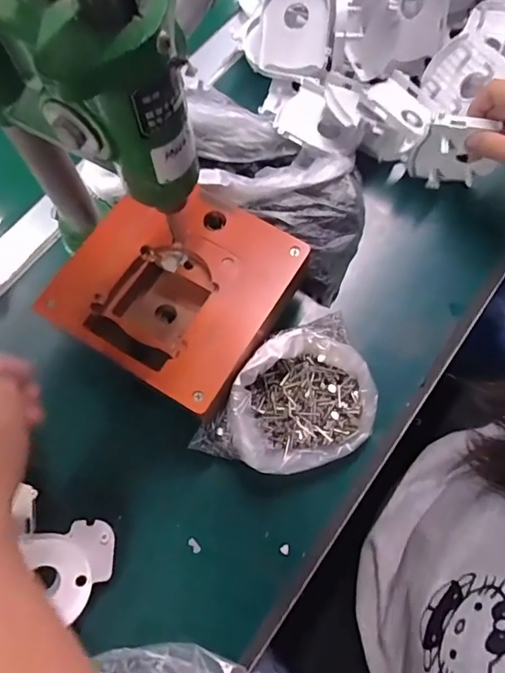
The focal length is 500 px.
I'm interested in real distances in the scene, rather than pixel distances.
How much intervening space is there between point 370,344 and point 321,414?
8.3 centimetres

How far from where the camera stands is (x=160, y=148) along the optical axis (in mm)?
241

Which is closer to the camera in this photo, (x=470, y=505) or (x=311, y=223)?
(x=470, y=505)

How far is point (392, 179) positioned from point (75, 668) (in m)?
0.467

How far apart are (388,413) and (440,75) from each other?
1.059 ft

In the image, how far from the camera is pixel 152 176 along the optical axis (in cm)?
25.7

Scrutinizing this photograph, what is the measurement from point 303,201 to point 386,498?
1.026ft

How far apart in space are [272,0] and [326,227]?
24.1 cm

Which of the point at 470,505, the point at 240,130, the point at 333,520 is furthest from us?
the point at 240,130

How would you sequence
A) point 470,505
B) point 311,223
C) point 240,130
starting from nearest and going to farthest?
point 470,505 < point 311,223 < point 240,130

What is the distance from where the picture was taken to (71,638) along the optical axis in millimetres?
267

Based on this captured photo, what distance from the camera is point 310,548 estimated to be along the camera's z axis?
14.63 inches

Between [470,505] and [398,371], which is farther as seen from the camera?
[398,371]

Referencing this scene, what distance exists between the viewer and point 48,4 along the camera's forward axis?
200mm

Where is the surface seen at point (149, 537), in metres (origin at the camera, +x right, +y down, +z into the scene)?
(-0.077, 0.151, 0.379)

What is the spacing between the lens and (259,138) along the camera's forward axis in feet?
1.537

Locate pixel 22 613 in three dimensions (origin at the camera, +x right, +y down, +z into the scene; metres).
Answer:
(-0.115, 0.139, 0.255)

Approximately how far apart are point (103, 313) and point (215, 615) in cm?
23.3

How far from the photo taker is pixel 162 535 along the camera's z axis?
1.245ft

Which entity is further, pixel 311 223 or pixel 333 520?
pixel 311 223

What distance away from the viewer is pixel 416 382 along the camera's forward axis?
1.355 ft

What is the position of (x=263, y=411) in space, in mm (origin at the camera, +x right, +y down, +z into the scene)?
(8, 57, 380)

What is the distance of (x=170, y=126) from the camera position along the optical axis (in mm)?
233
